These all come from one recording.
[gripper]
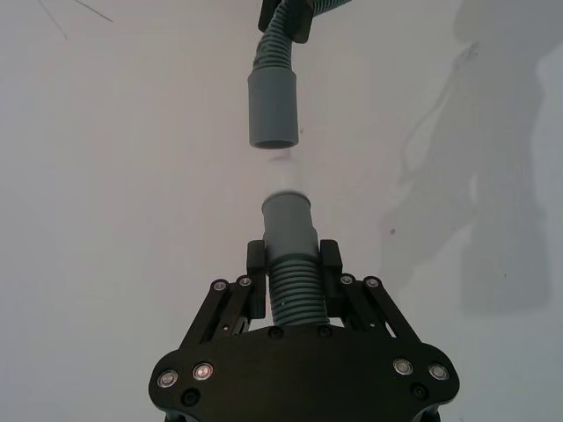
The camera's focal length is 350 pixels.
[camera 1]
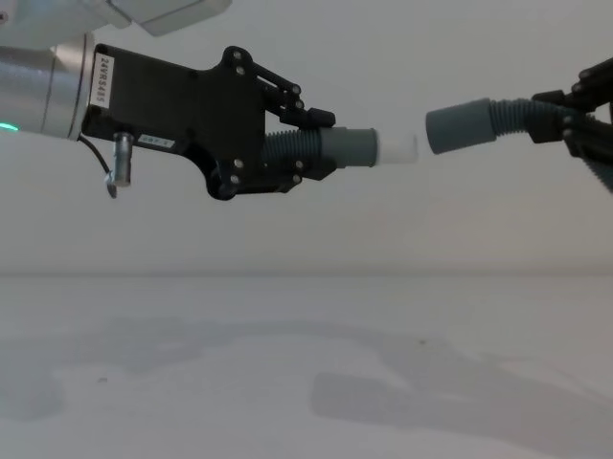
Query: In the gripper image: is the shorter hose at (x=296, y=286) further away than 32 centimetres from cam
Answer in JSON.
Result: {"value": false}
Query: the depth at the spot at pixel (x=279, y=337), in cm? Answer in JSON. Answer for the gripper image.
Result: {"value_cm": 12.5}
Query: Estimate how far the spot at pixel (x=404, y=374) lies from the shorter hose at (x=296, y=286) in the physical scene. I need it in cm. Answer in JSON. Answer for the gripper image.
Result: {"value_cm": 6.1}
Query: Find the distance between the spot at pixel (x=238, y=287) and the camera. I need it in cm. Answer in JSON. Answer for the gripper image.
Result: {"value_cm": 15.1}
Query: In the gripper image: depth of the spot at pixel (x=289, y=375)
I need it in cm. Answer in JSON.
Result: {"value_cm": 10.9}
